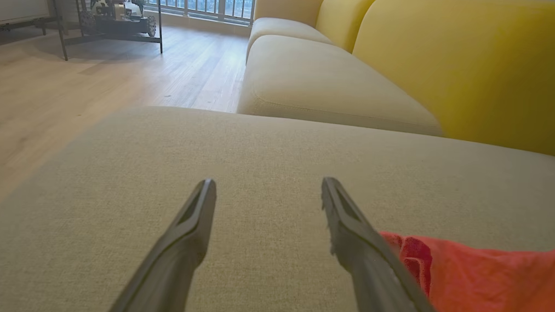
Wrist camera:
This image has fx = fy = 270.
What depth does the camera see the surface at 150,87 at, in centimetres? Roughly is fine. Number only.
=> 154
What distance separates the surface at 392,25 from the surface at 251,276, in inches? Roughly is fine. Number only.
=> 53
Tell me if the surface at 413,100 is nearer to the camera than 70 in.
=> yes
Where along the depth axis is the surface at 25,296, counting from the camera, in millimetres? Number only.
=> 170
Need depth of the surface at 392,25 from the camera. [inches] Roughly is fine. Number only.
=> 48
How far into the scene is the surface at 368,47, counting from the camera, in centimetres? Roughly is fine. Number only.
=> 143
